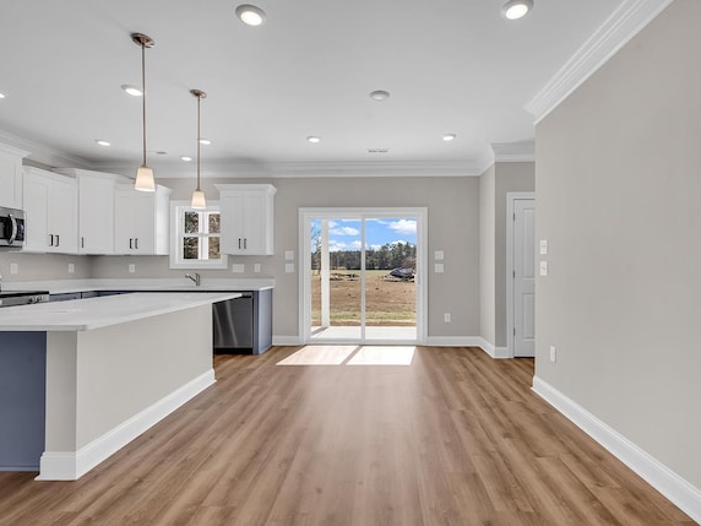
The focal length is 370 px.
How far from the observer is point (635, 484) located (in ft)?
6.21

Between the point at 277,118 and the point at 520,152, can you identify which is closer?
the point at 277,118

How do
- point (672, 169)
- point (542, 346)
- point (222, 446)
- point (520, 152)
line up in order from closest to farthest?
point (672, 169), point (222, 446), point (542, 346), point (520, 152)

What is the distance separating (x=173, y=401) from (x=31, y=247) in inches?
116

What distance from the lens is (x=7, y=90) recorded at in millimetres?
3244

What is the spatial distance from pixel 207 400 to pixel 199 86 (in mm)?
2612

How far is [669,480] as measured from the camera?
5.82ft

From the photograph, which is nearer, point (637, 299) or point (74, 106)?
point (637, 299)

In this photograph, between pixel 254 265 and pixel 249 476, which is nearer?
pixel 249 476

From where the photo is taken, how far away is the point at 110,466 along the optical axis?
2.19 m

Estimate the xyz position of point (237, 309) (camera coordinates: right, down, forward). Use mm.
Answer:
(-1467, 606, 4931)

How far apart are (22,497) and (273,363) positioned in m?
2.63

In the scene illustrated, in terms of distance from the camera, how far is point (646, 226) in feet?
6.41

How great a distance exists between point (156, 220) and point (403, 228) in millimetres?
3468

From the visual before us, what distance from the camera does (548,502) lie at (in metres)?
1.77

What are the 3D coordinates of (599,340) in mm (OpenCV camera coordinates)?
(1636, 506, 2385)

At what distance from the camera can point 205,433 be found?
103 inches

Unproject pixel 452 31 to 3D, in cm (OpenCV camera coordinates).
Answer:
(64, -144, 229)

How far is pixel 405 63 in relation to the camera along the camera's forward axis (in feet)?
8.78

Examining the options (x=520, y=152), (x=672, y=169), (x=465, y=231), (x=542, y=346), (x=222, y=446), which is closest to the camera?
(x=672, y=169)

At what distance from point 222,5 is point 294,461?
263 cm

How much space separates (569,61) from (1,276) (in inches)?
234

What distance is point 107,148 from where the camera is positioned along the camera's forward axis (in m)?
4.84
